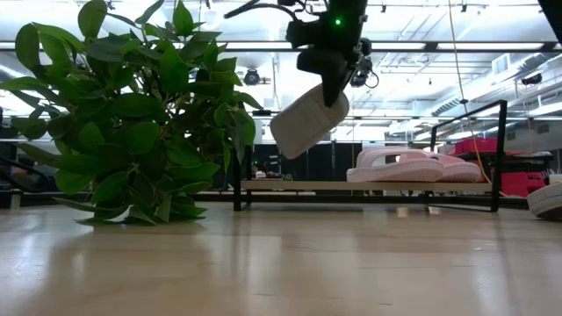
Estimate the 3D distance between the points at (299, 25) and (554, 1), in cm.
34.6
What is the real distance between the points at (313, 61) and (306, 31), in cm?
7.6
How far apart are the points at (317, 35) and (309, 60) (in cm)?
7.0
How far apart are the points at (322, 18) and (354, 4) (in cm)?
4.8
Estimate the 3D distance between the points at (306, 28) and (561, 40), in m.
0.356
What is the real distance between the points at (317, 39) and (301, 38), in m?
0.024
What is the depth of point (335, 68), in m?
0.376
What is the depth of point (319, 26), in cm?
42.5
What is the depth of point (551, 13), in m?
0.399
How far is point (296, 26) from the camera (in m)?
0.426
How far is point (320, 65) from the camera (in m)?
0.382
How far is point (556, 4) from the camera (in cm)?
38.9
